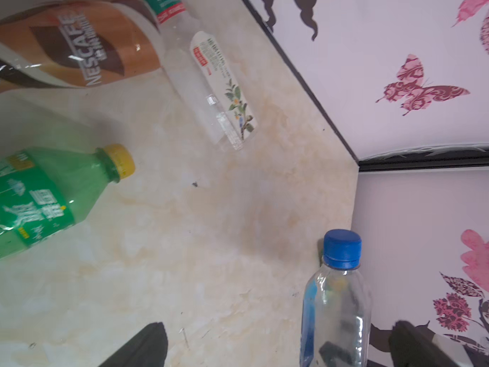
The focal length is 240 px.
If a tool must reach the green-and-red label at <24, 195> from the side facing the blue cap at <342, 243>, is that left or right, from the camera's view?
(A) right
(B) left
=> A
If this photo were mirrored by mistake, on which side of the white label at <207, 53> would the green-and-red label at <24, 195> appear, left or right?
(A) right
(B) left
=> A
Were the blue cap at <342, 243> and the white label at <207, 53> swapped, would the camera then see the blue cap at <342, 243> to the left or right of the white label at <207, 53>?
(A) right
(B) left
=> B
